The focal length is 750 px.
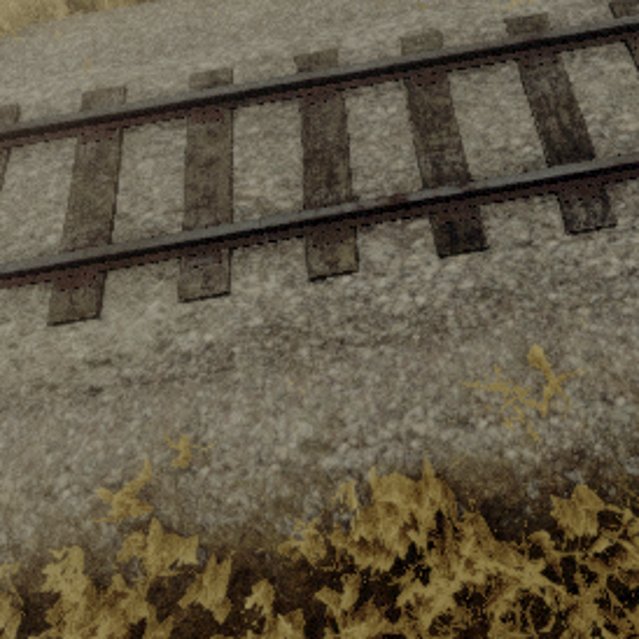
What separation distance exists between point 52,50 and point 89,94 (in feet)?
3.87

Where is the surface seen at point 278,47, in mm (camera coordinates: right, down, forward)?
(-383, -2724, 7275)

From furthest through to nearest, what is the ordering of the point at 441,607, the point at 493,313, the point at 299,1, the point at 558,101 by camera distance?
the point at 299,1, the point at 558,101, the point at 493,313, the point at 441,607

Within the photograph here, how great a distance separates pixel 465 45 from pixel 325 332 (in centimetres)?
293

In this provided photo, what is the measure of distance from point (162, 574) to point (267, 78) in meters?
4.32

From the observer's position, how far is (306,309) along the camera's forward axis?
5923mm

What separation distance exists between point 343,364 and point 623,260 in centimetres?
230

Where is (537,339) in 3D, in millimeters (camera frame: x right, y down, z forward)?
(1659, 134, 5500)

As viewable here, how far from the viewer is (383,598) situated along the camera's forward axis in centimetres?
553

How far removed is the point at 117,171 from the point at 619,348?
456 cm

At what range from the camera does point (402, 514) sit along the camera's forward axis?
519cm

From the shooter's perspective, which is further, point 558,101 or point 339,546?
point 558,101

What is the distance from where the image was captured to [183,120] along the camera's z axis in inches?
279

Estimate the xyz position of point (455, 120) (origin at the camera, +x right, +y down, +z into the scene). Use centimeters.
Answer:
(122, -177, 631)

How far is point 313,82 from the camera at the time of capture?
6.76 meters

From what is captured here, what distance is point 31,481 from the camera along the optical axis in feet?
19.7

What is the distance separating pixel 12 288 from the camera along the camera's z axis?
6.64 meters

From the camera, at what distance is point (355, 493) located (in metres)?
5.49

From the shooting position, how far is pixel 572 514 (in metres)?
5.18

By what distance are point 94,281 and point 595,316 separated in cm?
399

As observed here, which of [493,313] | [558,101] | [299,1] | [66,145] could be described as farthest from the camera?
[299,1]

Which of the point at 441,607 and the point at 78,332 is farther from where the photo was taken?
the point at 78,332

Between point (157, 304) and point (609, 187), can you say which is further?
point (157, 304)
